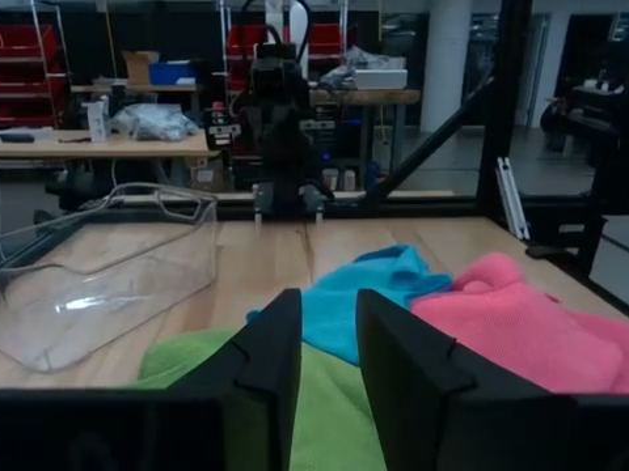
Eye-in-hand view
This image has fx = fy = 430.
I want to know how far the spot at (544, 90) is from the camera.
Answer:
Looks like 4.485 m.
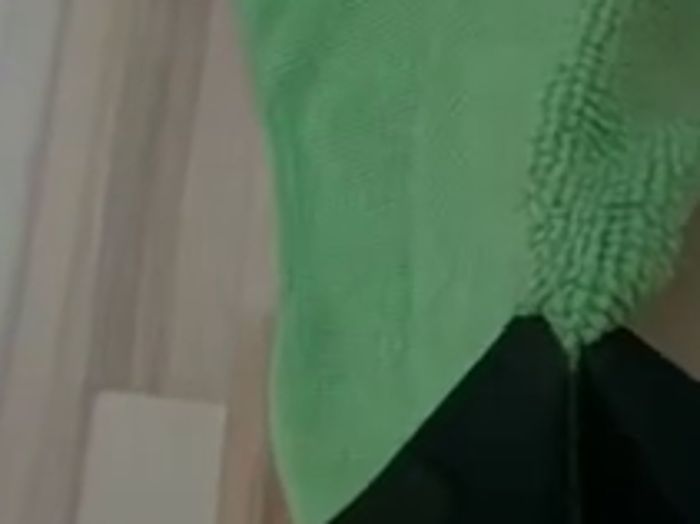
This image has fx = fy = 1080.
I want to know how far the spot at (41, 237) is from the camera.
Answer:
Looks like 0.329 m.
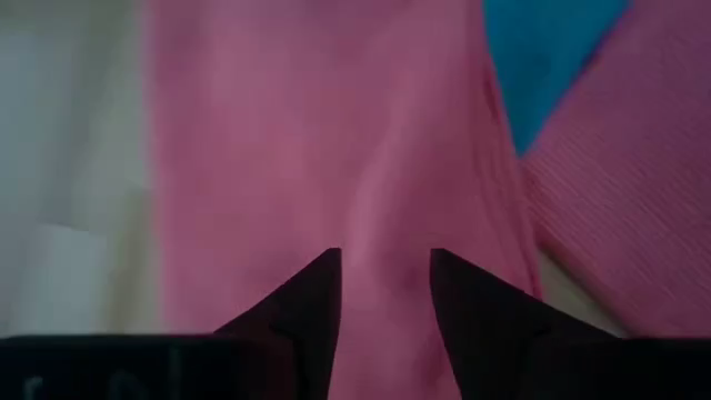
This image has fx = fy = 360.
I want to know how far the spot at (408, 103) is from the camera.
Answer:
Looks like 0.136 m.
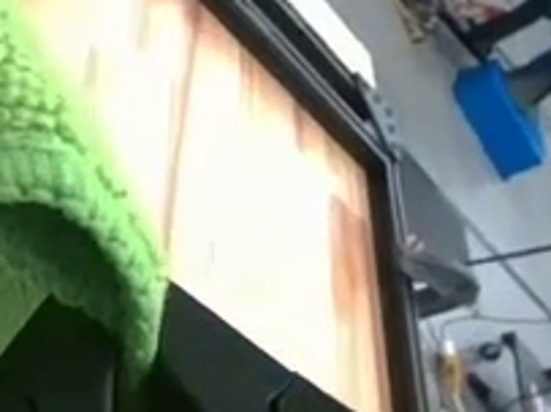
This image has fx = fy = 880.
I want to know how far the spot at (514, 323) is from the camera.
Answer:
Looks like 3.970 m.
